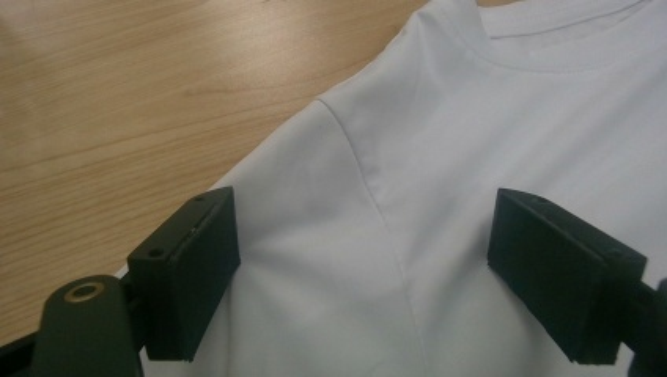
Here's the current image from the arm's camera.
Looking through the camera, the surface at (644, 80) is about 13.9cm away.
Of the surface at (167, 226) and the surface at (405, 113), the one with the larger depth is the surface at (405, 113).
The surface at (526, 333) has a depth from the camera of 8.2cm.
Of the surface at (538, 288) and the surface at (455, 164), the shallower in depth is the surface at (538, 288).
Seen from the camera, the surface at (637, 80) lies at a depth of 13.9cm.
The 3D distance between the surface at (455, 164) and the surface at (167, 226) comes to 9.2cm.
